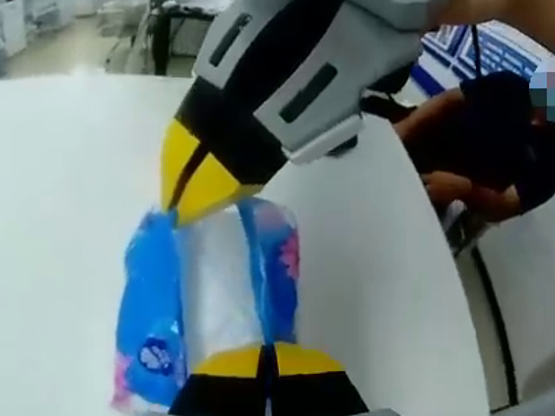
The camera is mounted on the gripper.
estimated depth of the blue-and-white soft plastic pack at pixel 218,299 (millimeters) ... 133
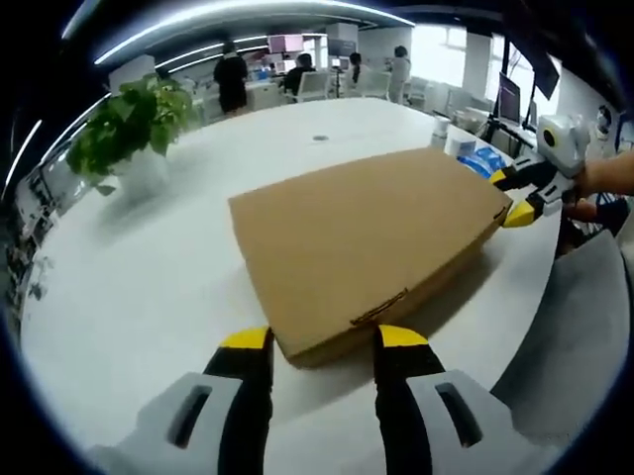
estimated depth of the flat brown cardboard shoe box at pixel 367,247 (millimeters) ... 136
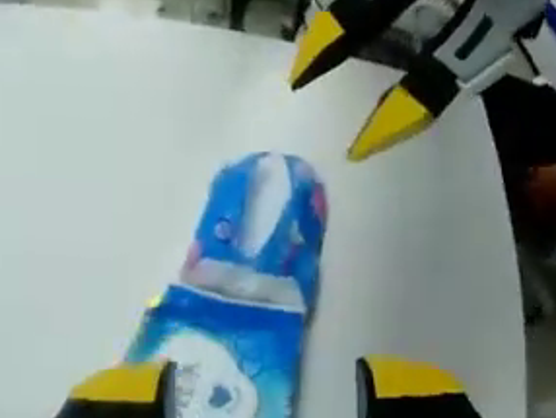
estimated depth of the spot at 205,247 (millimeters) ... 297
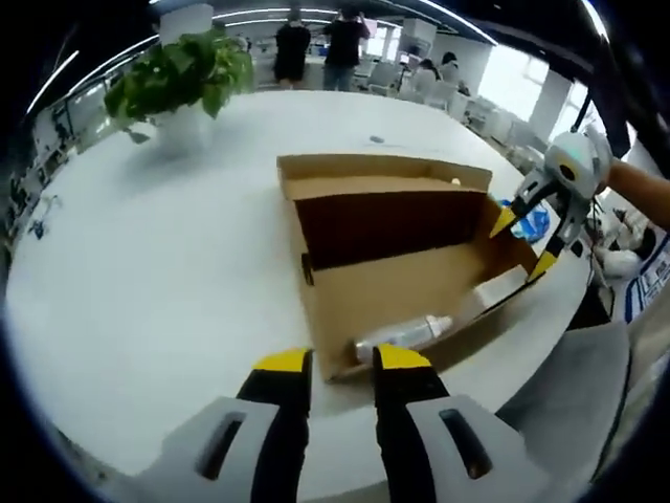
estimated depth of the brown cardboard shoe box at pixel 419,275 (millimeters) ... 276
